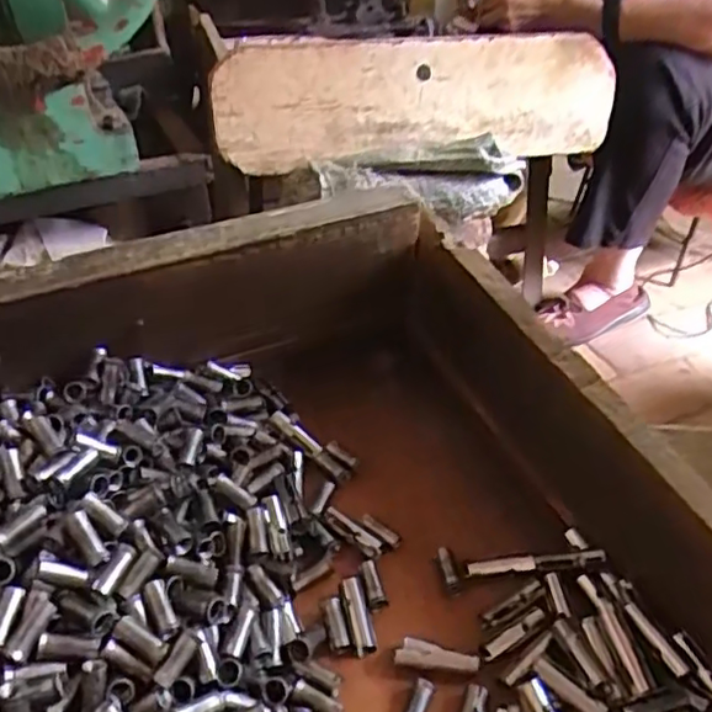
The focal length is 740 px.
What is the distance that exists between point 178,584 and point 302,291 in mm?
207

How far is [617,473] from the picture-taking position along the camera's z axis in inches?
15.57

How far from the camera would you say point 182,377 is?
45.3 centimetres

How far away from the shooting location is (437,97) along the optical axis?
100.1 centimetres

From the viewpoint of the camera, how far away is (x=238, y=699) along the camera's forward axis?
0.322 metres

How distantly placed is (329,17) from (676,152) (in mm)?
801

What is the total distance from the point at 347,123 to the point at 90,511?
0.745 metres

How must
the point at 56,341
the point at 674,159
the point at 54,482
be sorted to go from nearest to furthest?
the point at 54,482 → the point at 56,341 → the point at 674,159

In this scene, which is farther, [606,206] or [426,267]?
[606,206]

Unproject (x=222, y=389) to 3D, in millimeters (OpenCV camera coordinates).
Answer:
(-85, 21, 466)

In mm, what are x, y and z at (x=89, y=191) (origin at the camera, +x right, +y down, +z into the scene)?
(-322, -199, 890)

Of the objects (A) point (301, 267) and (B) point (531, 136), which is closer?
(A) point (301, 267)

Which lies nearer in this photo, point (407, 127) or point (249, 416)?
point (249, 416)

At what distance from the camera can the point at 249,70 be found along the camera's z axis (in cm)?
93.1

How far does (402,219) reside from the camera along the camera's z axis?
480 mm

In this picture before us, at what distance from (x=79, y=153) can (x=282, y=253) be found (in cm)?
51.3

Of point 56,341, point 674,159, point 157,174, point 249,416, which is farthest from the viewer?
point 674,159

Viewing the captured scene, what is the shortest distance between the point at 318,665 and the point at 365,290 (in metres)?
0.247

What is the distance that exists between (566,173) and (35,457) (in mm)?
1691

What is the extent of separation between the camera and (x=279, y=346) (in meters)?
0.504

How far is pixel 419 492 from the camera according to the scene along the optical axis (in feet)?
1.445

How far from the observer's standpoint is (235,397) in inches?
18.15

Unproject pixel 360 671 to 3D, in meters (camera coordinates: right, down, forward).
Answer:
(0.002, 0.154, 0.358)
